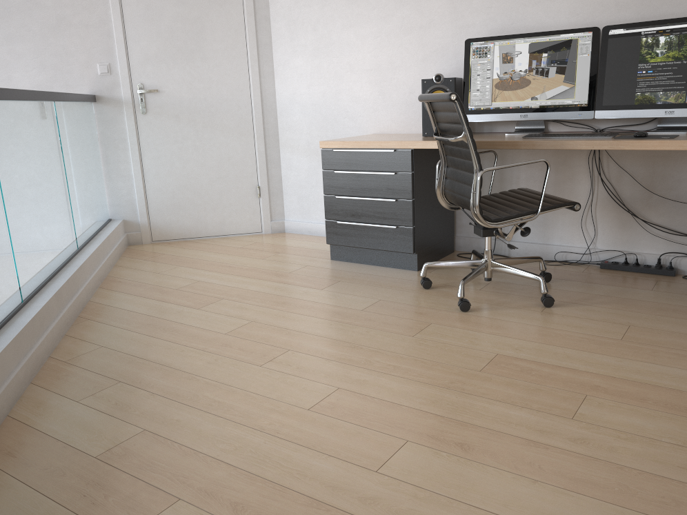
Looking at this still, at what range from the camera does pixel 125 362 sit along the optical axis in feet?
8.09

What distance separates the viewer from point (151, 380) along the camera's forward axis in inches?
90.4

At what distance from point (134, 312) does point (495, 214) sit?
72.1 inches

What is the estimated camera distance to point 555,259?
356cm

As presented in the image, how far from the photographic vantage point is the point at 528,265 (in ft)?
11.6

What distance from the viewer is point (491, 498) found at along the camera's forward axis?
153cm

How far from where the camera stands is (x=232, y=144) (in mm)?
4564

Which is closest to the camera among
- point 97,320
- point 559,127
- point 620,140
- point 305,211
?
point 620,140

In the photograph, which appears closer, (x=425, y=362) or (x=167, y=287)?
(x=425, y=362)

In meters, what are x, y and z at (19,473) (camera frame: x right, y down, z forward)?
(-0.92, 0.62, 1.74)

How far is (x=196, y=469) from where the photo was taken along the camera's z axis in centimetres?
172

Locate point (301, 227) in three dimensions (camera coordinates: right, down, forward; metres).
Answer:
(-0.32, -0.23, 4.67)

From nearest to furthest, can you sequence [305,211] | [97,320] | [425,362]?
[425,362] < [97,320] < [305,211]

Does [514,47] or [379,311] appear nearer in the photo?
[379,311]

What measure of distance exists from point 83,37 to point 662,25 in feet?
11.8

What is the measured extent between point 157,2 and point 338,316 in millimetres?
2773

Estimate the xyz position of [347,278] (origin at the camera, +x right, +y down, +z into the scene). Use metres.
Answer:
(0.03, 0.12, 3.47)

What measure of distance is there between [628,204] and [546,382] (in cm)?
164

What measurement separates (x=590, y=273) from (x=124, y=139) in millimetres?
3264

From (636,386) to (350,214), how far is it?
199 cm

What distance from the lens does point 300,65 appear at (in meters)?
4.35

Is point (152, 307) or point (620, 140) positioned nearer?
point (620, 140)

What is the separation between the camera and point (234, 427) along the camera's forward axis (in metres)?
1.93
